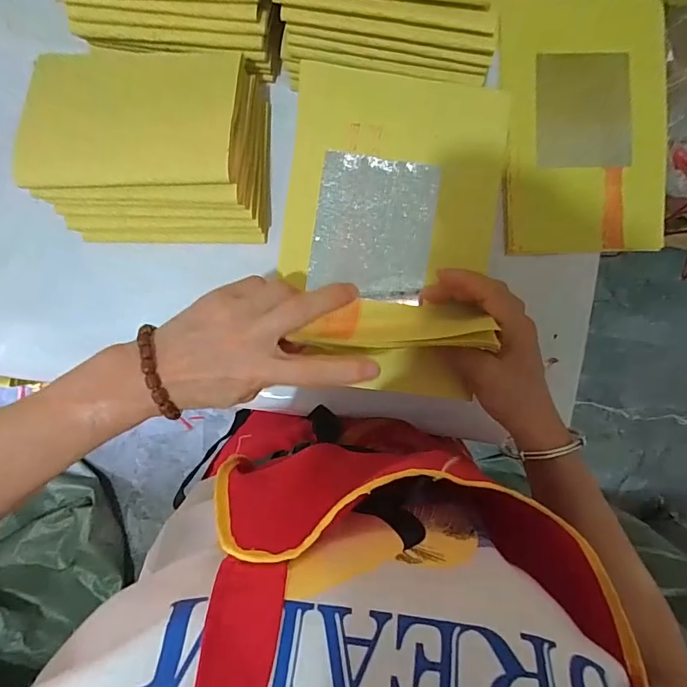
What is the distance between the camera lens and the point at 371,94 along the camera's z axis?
33.8 cm

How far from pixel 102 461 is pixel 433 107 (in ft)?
4.338

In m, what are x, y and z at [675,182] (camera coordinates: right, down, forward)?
(0.381, -0.185, 0.510)

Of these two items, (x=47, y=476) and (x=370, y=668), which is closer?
(x=370, y=668)

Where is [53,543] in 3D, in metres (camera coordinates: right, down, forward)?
(-0.775, 0.537, 1.241)

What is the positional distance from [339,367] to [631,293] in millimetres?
1373

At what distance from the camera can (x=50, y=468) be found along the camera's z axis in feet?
0.885

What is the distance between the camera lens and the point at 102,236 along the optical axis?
413 millimetres

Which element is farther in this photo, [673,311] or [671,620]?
[673,311]

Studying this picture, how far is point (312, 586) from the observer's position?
167mm

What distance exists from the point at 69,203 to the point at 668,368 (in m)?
1.539

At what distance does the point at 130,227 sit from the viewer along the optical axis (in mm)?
400

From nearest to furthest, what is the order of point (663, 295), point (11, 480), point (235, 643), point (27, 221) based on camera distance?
point (235, 643) < point (11, 480) < point (27, 221) < point (663, 295)

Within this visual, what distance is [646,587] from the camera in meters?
0.293

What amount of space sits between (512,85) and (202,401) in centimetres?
38.3

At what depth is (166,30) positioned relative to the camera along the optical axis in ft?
1.221

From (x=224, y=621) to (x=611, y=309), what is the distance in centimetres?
147.2

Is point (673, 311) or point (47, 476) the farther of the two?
point (673, 311)

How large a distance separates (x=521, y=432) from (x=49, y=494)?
1.334 metres

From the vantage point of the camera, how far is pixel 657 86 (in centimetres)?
41.2

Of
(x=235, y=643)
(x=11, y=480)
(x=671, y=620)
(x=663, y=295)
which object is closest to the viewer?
(x=235, y=643)

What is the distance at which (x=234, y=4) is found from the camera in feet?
1.132

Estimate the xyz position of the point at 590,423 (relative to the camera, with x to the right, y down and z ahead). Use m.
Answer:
(0.732, 0.238, 1.319)
